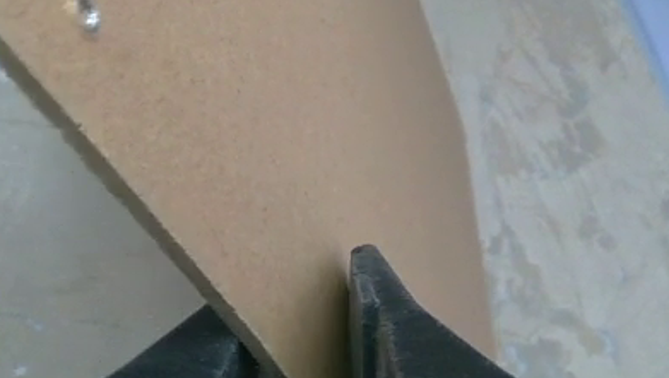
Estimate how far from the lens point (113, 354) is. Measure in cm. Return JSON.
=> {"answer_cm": 35.1}
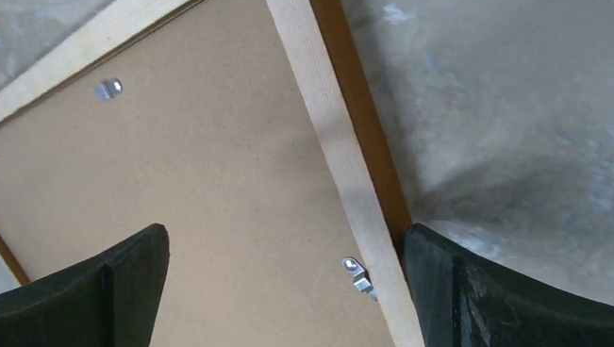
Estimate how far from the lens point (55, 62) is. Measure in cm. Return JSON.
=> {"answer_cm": 21.5}
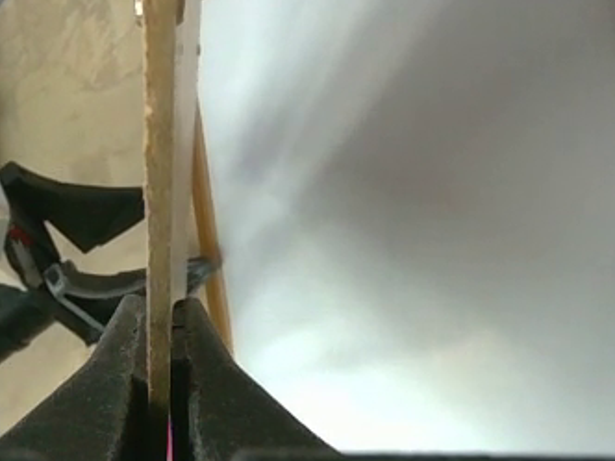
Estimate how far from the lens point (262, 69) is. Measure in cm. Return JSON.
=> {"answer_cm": 51.3}
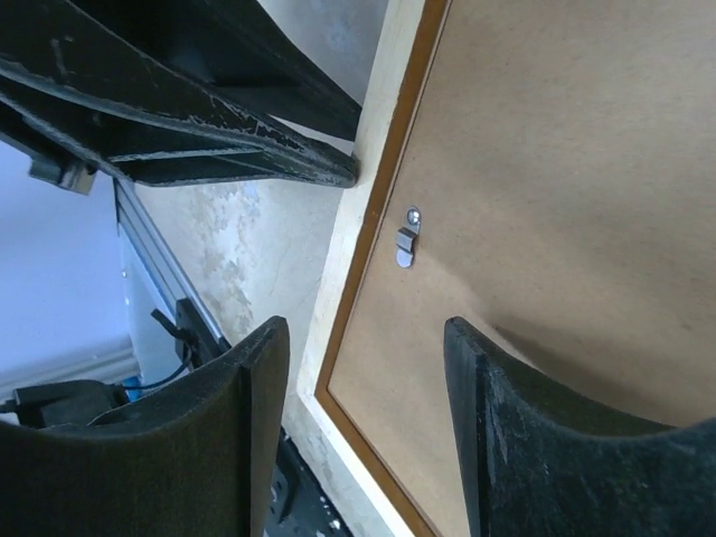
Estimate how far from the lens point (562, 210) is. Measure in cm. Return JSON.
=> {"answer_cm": 12.5}
